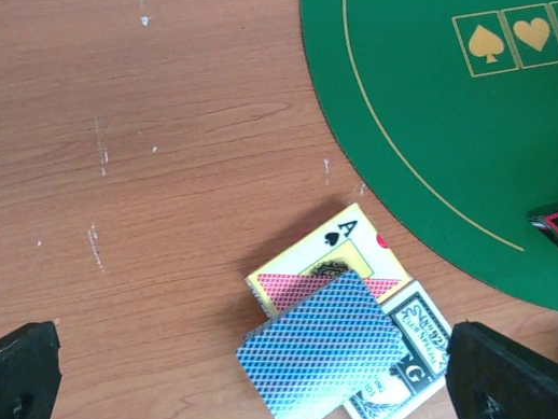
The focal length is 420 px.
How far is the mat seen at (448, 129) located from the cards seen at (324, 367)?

20.6cm.

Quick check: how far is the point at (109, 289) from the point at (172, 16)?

21.5cm.

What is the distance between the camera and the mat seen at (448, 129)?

33.7cm.

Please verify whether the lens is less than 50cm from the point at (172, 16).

Yep.

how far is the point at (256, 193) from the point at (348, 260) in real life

8.1cm.

